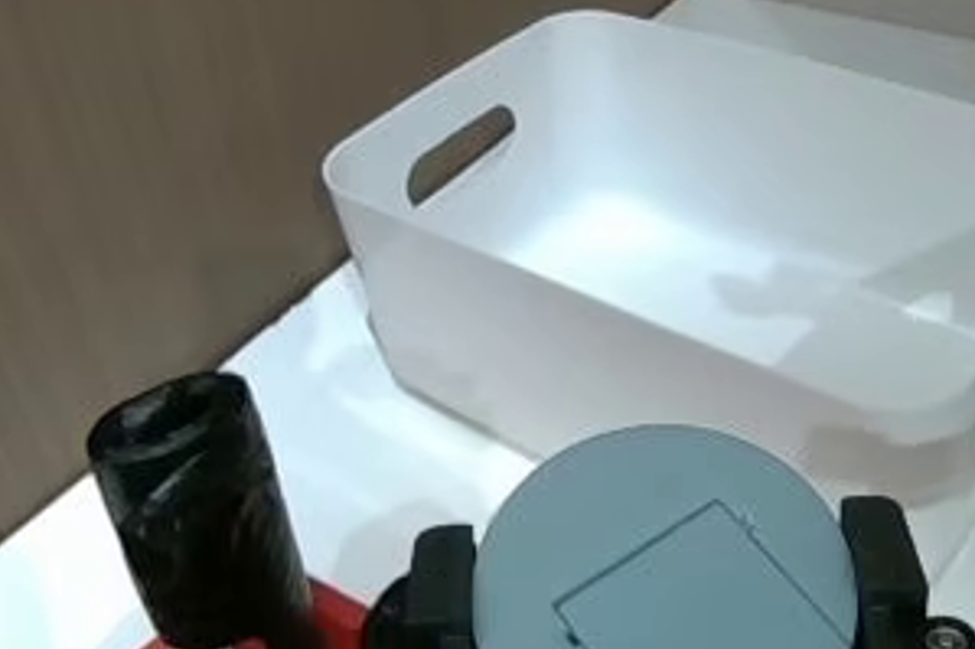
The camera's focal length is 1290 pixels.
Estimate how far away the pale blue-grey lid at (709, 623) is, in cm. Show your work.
Physical size ≈ 4.8 cm
Edges: (477, 639), (855, 614)
Size in pixels = √((855 - 477)² + (639 - 614)²) = 379 px
Distance from the camera = focal length × physical size / size in pixels = 1290 × 4.8 / 379 = 16.3 cm
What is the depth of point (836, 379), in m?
0.592
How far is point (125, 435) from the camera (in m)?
0.354
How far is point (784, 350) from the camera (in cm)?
61.5
